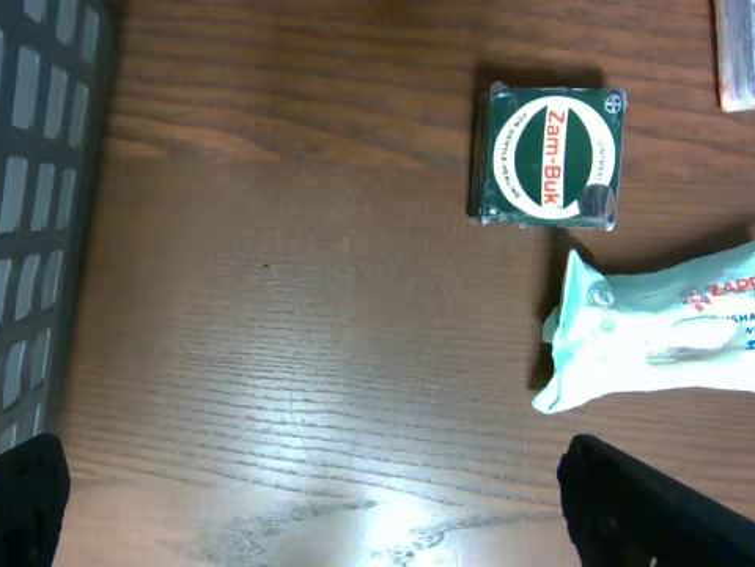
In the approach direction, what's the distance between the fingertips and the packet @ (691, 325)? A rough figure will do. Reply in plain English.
About 0.12 m along the axis.
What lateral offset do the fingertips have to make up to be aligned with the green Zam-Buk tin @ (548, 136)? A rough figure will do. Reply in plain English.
From here, 0.11 m to the right.
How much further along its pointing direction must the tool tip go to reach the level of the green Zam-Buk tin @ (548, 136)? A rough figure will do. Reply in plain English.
Roughly 0.17 m ahead of the tips.
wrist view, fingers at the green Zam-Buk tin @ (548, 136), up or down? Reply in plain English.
Move the hand up.
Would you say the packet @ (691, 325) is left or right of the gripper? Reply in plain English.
Hmm, right.
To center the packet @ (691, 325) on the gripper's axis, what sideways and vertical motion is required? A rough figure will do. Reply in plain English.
The gripper should go 0.17 m to the right and 0.04 m down.
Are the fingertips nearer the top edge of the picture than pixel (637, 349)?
No.
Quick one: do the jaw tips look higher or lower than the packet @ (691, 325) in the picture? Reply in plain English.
In the picture, the jaw tips appear lower than the packet @ (691, 325).
